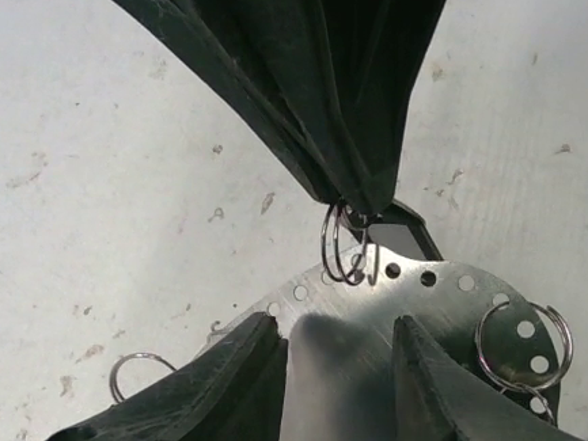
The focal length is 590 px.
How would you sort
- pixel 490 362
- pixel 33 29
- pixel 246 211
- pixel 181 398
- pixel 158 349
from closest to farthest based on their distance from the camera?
pixel 181 398 < pixel 490 362 < pixel 158 349 < pixel 246 211 < pixel 33 29

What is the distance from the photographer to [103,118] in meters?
0.330

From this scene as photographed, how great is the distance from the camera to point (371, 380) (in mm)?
150

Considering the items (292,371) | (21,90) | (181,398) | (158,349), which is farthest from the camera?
(21,90)

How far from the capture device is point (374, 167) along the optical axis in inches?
5.14

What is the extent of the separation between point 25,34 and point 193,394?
375 millimetres

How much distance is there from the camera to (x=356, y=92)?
11.5 cm

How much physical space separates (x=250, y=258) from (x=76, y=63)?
191 mm

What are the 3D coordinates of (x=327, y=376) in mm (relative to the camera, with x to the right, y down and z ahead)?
(9, 41, 154)

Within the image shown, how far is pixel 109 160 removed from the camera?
1.021 ft

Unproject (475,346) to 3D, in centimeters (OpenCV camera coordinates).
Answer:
(4.5, 3.1, 13.9)

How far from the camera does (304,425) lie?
154 mm

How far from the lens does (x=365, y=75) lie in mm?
115

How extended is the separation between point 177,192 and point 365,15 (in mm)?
188

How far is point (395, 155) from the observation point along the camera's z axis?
0.139 m

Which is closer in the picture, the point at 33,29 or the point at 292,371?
the point at 292,371

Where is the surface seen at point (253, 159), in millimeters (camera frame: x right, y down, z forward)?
(-18, -28, 278)

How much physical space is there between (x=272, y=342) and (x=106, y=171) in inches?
8.02

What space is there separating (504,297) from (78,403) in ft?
0.597

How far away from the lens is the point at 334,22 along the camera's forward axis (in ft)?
0.338

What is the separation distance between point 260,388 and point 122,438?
47 millimetres

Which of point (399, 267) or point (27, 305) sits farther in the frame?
point (27, 305)
